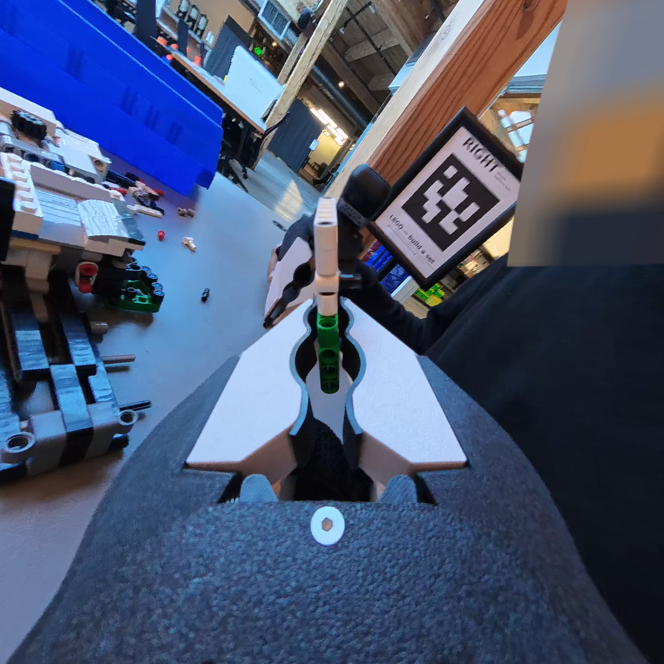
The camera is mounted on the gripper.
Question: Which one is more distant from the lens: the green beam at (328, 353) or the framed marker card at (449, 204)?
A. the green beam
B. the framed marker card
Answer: B

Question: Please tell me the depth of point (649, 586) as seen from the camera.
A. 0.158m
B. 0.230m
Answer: A

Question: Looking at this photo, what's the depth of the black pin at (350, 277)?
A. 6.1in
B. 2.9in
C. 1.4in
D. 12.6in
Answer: D

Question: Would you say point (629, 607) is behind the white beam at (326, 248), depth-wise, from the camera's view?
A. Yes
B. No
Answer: A

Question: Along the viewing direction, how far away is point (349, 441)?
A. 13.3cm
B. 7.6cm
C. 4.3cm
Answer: B

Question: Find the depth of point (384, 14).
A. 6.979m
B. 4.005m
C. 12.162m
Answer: B

